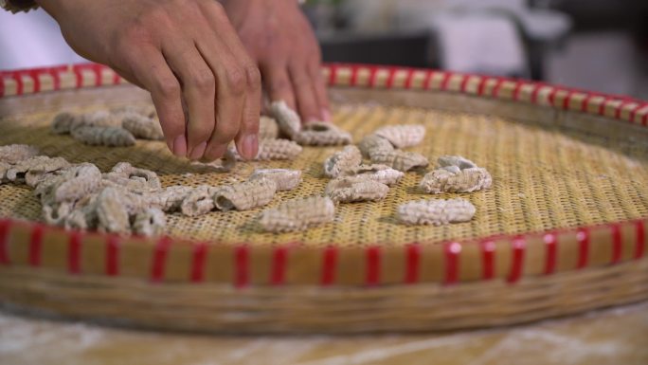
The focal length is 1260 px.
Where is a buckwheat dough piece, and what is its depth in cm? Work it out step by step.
Position in the image: (436, 211)
Opposite edges: (397, 213), (475, 209)
Size in the image = sqrt((475 - 397)**2 + (213 - 209)**2) = 78 px
Real size ~ 4.2 cm
Depth = focal length * real size / size in the image = 1260 * 4.2 / 78 = 67.8 cm
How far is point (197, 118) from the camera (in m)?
0.73
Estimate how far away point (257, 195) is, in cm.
70.8
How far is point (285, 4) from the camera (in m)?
0.99
